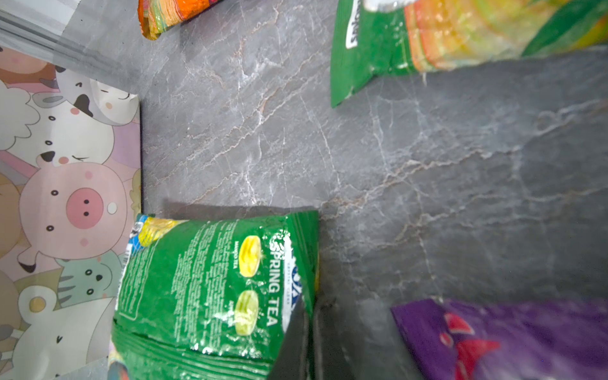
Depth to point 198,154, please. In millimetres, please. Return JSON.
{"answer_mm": 161}
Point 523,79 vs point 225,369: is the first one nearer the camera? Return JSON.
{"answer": true}
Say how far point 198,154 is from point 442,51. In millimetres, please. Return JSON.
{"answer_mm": 154}
